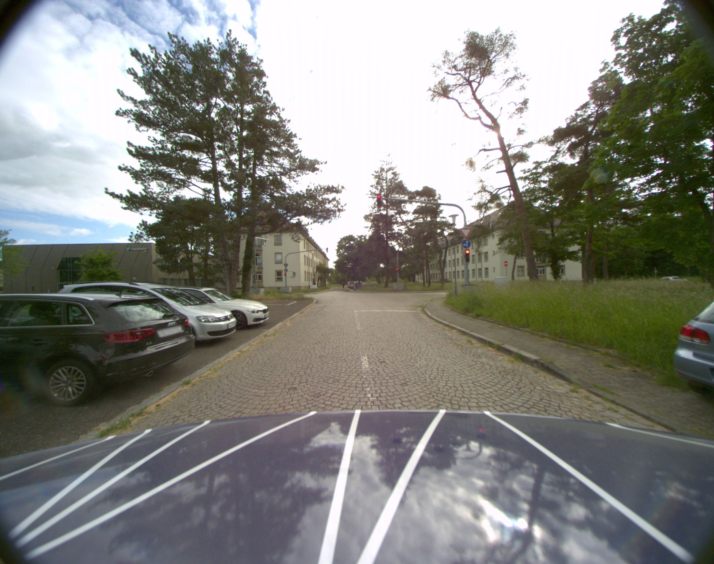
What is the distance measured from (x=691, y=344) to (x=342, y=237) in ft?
190

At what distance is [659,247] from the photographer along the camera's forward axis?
49.6 ft

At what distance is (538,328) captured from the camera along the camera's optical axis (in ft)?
21.5

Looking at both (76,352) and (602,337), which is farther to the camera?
(602,337)

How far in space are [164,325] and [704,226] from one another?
81.9 ft

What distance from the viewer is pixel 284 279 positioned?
4923 centimetres

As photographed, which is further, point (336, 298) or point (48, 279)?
point (48, 279)

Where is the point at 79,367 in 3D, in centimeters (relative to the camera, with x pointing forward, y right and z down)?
(309, -344, 102)

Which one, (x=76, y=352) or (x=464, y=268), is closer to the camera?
(x=76, y=352)

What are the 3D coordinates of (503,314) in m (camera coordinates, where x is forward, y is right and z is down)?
(8.57, 4.95, 1.01)

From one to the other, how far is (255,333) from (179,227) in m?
18.3

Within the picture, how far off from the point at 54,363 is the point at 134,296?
3.59 metres

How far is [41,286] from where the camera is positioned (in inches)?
1892

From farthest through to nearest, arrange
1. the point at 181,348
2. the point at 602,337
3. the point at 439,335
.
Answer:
the point at 439,335, the point at 602,337, the point at 181,348

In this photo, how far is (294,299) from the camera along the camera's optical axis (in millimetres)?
21777

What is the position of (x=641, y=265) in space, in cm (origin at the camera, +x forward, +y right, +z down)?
(6305, 7108, -474)

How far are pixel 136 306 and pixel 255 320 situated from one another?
4520mm

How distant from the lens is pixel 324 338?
24.7 feet

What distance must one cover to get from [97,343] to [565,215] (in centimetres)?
3252

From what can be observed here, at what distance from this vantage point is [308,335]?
26.5ft

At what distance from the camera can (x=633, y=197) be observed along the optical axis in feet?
51.6

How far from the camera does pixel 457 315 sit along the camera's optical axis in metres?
11.3

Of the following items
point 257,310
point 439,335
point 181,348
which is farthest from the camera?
point 257,310
